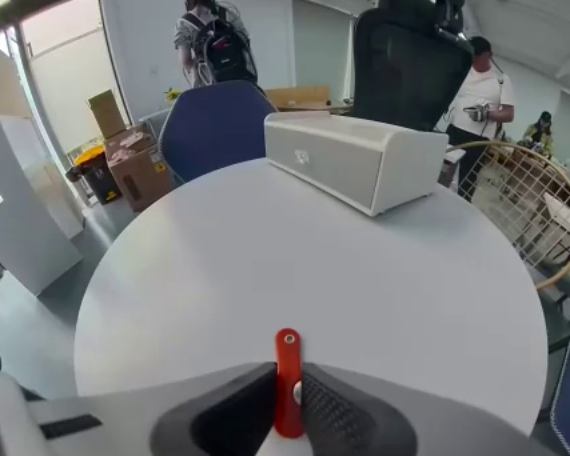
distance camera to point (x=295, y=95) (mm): 3036
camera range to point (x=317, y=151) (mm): 238
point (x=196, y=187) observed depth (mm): 323
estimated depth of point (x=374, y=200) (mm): 188
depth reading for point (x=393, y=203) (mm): 204
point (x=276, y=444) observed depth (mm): 65
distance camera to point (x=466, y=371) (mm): 77
